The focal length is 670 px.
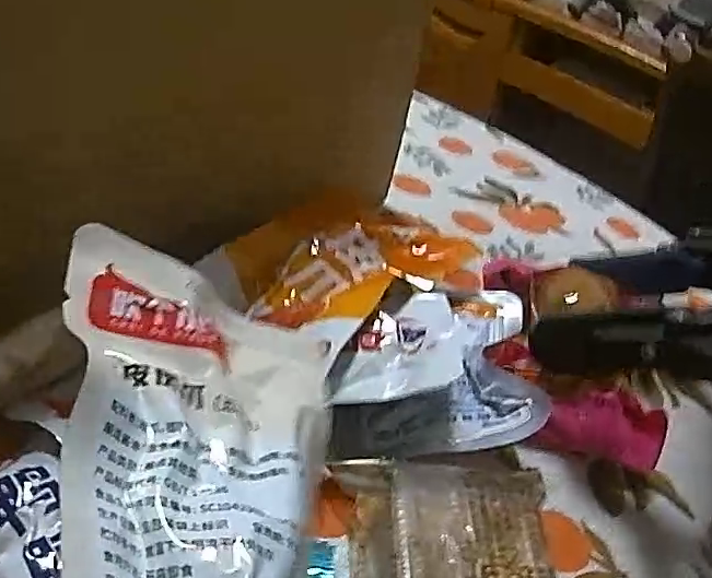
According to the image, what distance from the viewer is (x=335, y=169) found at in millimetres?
266

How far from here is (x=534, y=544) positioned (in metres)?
0.153

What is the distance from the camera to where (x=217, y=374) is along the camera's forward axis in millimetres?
126

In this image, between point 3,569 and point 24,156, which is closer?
point 3,569

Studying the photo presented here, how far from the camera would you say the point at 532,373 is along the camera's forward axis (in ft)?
0.699

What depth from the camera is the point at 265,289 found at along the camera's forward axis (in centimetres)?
21.0

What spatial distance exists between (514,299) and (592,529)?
0.086m

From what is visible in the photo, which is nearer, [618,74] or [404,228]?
[404,228]

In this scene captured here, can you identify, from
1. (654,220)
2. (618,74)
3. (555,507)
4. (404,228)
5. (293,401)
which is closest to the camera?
(293,401)

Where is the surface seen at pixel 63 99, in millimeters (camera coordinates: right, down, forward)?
(-67, -49, 149)

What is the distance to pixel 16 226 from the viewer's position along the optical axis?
156 mm

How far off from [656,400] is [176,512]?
0.212 meters

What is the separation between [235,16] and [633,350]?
0.471ft

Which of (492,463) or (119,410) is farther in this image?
(492,463)

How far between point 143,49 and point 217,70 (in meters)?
0.029

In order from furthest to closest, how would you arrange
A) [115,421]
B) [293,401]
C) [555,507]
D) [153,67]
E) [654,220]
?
[654,220], [555,507], [153,67], [293,401], [115,421]

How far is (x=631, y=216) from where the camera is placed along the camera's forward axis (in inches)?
15.29

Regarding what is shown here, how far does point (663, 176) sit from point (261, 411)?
0.913m

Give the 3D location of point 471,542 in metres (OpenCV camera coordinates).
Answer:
(0.029, 0.057, 0.147)

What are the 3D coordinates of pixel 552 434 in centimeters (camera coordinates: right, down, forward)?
(6.4, 4.3, 20.7)

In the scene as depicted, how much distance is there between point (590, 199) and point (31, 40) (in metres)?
0.333

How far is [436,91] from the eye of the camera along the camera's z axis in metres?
1.453

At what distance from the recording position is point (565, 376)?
8.44 inches
